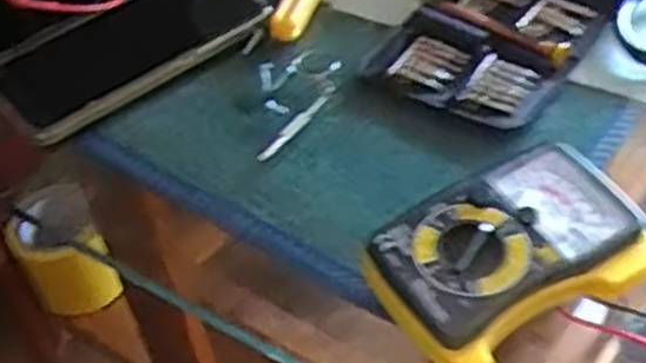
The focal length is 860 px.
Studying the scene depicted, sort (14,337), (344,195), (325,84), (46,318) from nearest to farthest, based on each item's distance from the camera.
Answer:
(344,195) → (325,84) → (46,318) → (14,337)

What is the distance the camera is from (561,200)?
0.38 m

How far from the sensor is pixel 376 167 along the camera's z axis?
17.77 inches

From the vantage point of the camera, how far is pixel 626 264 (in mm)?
364

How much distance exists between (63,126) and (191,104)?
0.07m

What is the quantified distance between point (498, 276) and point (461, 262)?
0.66 inches

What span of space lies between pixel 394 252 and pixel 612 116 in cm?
17.3

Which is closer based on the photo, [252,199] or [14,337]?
[252,199]

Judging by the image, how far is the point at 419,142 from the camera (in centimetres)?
46.1

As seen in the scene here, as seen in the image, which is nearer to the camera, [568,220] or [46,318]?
[568,220]

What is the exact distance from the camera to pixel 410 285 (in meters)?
0.36

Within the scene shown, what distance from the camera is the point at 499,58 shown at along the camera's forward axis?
48.6cm

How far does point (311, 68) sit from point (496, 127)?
11.3 centimetres

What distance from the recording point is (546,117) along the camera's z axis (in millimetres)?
462

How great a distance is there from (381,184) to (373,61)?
0.290 feet

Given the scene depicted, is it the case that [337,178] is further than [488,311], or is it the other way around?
[337,178]

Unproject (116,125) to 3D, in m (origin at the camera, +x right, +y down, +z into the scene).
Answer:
(-0.111, -0.030, 0.474)

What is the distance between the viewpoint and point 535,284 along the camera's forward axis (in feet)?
1.17

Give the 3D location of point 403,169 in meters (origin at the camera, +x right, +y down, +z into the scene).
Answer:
(0.042, -0.006, 0.447)

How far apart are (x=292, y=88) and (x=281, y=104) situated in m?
0.01

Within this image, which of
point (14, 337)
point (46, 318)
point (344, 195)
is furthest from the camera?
point (14, 337)

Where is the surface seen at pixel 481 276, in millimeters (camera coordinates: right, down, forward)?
(66, 39, 355)

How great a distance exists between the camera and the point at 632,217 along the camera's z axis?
1.238 ft
